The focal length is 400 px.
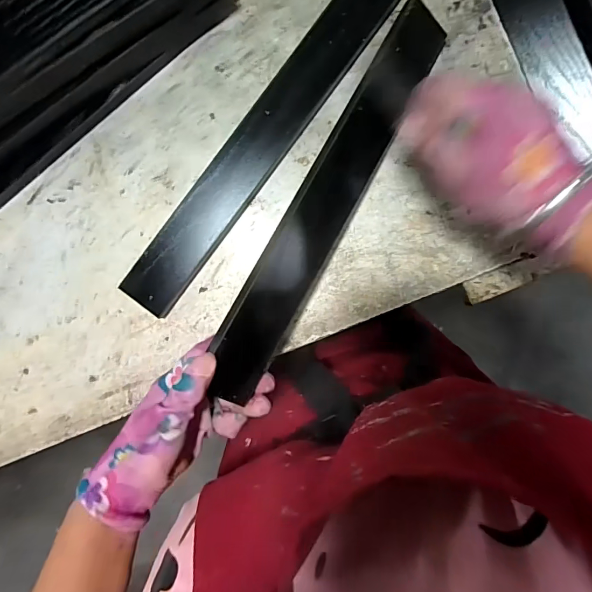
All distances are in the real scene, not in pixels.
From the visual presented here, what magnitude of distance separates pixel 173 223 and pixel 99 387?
17.7cm

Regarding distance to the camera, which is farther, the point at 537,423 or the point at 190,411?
the point at 190,411

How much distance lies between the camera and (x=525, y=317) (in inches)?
53.07

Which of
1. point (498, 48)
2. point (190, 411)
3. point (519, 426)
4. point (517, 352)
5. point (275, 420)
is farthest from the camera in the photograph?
point (517, 352)

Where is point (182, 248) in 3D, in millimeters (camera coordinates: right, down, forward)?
(-109, -47, 380)

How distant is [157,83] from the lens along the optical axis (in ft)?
1.292

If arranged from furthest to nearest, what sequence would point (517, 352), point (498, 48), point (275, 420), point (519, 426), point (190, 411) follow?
point (517, 352) > point (498, 48) > point (275, 420) > point (190, 411) > point (519, 426)

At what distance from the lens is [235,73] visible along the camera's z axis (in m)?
0.378

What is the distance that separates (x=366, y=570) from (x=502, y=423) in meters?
0.090

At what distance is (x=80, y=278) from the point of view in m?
0.394

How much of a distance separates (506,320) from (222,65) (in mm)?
1322

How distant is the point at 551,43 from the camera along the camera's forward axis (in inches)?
14.36

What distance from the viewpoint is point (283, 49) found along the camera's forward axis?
0.375 meters

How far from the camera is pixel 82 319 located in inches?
15.56

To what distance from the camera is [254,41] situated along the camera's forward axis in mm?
377

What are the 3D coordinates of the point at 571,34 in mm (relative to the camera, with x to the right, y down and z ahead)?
(263, -250, 359)

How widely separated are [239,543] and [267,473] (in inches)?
1.48

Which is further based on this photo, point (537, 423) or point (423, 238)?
point (423, 238)

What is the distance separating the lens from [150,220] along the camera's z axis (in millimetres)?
387

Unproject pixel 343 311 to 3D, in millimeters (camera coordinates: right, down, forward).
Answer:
(46, 13, 389)

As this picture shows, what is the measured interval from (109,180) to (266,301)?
0.211 meters

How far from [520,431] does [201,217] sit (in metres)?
0.303

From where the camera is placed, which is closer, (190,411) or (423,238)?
(190,411)
